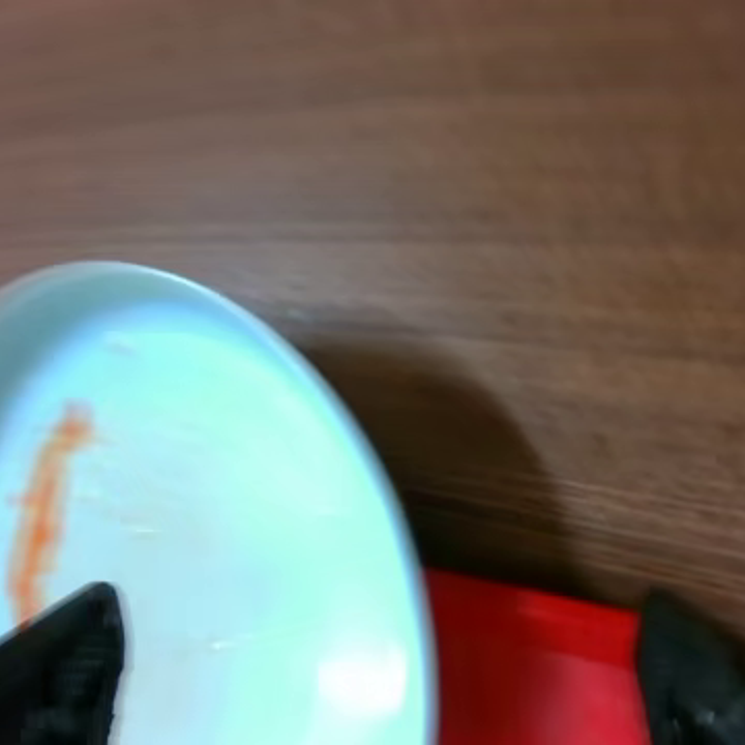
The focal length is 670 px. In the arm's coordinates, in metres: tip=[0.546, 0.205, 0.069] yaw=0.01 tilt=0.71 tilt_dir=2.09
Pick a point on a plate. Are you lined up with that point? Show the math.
Plate: at (133, 445)
Spot straight below the gripper: (501, 562)
Offset right in the image ≈ -0.101 m
Offset up in the image ≈ 0.030 m
Image right, in the arm's axes = (cos(yaw), sin(yaw)) = (cos(0.01), sin(0.01)) = (1.000, 0.010)
Image up, in the arm's axes = (-sin(yaw), cos(yaw)) = (-0.010, 1.000)
Move = offset right × image right + offset up × image up = -0.101 × (1.000, 0.010) + 0.030 × (-0.010, 1.000) = (-0.101, 0.029) m
New position = tip + move = (0.546, 0.205) + (-0.101, 0.029) = (0.445, 0.234) m
Length of the move = √((-0.101)² + 0.029²) = 0.105 m
Lined up (within 0.02 m)? 0.105 ≥ 0.02, so no
